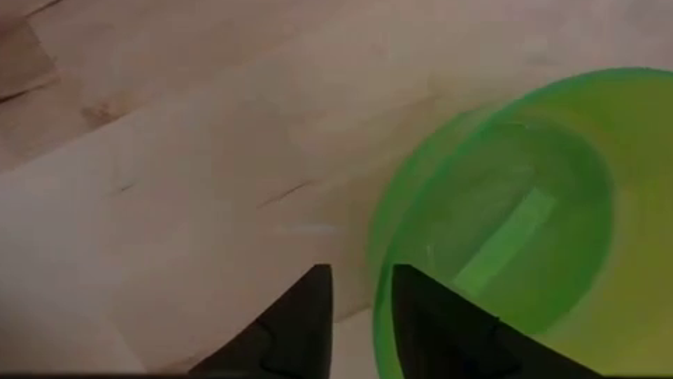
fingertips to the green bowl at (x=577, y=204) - 3.1 inches right; 0.1 inches up; 2.1 inches forward.
